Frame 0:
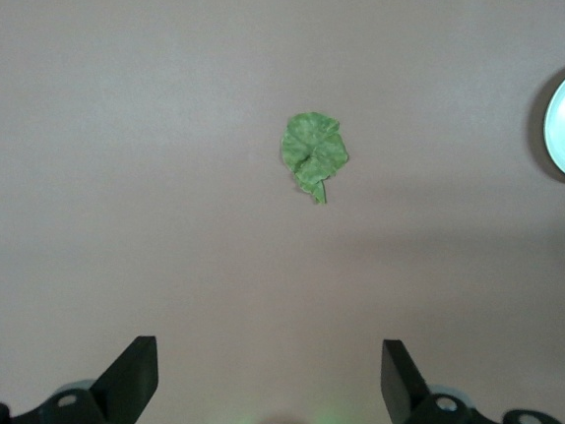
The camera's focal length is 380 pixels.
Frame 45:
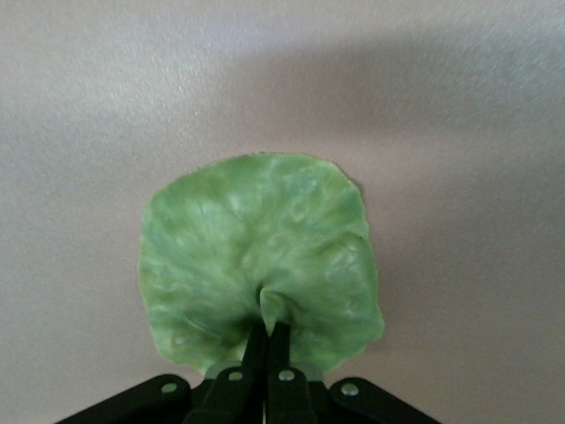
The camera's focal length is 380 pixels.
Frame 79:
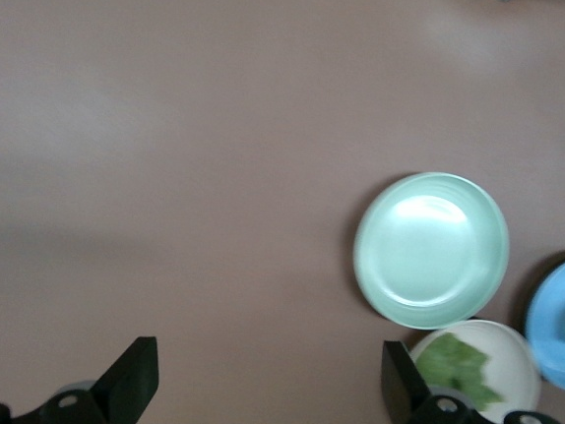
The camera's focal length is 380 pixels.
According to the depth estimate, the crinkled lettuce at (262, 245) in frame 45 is 5.9 inches from the camera.
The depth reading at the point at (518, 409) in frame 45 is 6.7 inches.
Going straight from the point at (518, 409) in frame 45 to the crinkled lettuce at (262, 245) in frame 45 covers 5.6 inches.
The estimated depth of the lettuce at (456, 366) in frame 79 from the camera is 19.6 inches.
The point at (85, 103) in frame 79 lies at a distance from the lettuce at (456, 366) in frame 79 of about 22.2 inches.
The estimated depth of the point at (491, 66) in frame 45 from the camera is 5.1 inches.
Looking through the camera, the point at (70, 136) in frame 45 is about 5.7 inches away.
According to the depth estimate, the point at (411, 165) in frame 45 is 5.6 inches from the camera.
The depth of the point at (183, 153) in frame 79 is 17.7 inches.
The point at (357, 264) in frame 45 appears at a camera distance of 5.9 inches.
